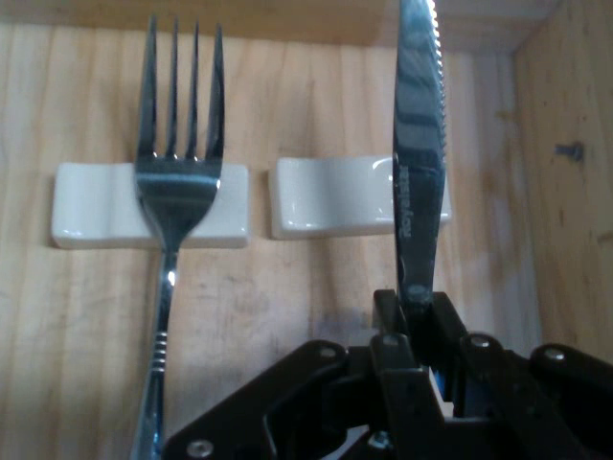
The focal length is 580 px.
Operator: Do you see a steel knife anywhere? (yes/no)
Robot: Yes.
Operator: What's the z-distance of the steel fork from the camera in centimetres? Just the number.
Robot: 22.3
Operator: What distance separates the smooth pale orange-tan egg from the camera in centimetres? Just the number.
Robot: Not visible.
